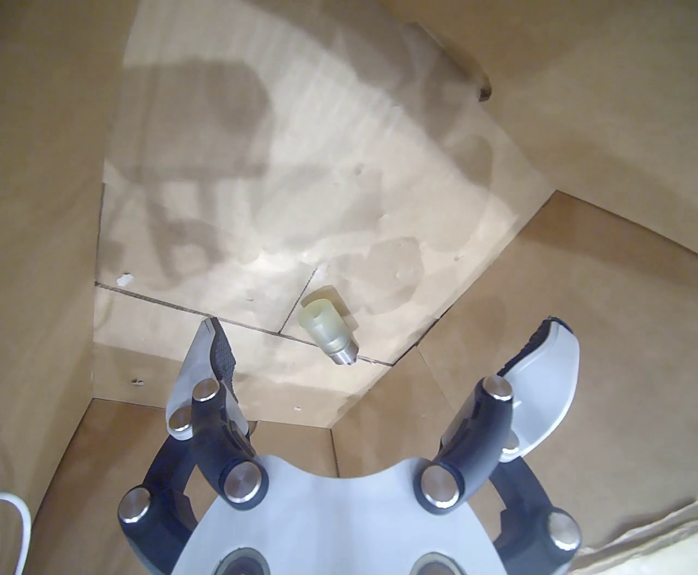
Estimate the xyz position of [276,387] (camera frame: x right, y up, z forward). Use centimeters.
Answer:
(-6.0, -8.6, 23.0)

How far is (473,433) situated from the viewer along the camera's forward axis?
0.223 feet

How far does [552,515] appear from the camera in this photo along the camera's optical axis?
6.2cm

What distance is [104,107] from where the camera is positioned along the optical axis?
0.309ft

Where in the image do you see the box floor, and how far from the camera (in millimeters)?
[284,179], 131 millimeters

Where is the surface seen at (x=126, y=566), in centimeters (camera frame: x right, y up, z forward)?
(-13.0, -16.3, 13.9)

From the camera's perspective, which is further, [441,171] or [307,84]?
[441,171]

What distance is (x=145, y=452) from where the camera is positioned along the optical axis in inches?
7.34

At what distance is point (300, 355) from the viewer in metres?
0.211

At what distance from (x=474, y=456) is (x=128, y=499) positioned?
90 mm

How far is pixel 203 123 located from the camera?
0.359 feet

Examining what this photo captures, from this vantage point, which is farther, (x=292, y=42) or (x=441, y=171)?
(x=441, y=171)

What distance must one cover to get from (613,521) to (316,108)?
20.8cm

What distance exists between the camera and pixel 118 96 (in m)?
0.097

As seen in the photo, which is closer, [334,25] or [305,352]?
[334,25]

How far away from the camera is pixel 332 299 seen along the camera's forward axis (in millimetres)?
184

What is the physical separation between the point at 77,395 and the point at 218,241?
148 mm

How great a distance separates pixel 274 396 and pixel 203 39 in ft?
0.790
